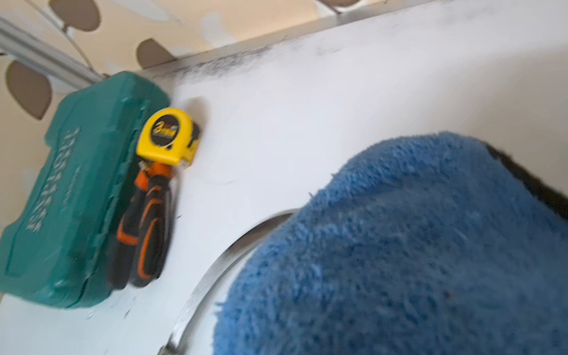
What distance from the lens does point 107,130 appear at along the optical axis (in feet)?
1.309

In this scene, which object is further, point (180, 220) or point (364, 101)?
point (180, 220)

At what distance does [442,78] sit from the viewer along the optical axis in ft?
0.769

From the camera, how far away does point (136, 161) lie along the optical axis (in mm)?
405

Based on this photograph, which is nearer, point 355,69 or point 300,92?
point 355,69

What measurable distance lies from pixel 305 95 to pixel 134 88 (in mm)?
207

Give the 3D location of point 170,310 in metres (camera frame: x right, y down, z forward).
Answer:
(-0.098, 0.110, 0.328)

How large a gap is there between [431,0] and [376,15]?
4.8cm

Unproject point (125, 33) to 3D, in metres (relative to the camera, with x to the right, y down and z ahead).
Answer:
(-0.204, -0.177, 0.499)

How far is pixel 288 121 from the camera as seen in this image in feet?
1.041

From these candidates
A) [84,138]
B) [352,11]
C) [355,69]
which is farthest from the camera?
[84,138]

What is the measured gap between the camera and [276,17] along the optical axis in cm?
37.3

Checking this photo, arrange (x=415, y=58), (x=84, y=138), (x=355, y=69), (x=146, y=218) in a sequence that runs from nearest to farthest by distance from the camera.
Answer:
1. (x=415, y=58)
2. (x=355, y=69)
3. (x=146, y=218)
4. (x=84, y=138)

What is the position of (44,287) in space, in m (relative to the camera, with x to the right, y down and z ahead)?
(-0.216, 0.095, 0.358)

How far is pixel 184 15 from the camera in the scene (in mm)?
424

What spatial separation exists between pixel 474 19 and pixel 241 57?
247 millimetres

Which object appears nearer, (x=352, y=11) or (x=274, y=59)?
(x=352, y=11)

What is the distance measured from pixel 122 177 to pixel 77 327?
0.161 m

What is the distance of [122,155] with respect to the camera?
40.0 cm

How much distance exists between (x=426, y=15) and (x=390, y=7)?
0.128 feet

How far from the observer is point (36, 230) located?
0.420 m

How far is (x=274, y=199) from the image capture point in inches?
11.62

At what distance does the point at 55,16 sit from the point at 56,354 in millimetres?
397
